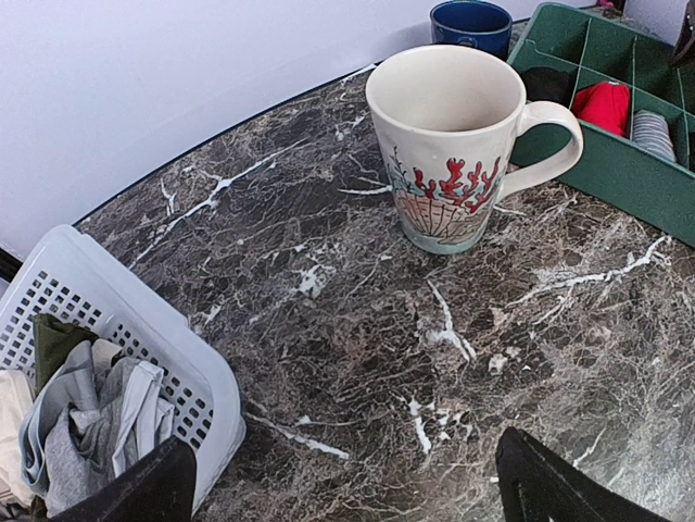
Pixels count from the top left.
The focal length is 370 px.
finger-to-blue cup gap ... 45 centimeters
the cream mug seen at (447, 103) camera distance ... 23 centimeters
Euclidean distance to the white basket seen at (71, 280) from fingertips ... 32 centimeters
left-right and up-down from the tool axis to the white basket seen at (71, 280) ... 25 centimeters to the left and 4 centimeters down
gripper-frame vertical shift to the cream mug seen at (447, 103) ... 9 centimeters up
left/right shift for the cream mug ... 7 centimeters to the right
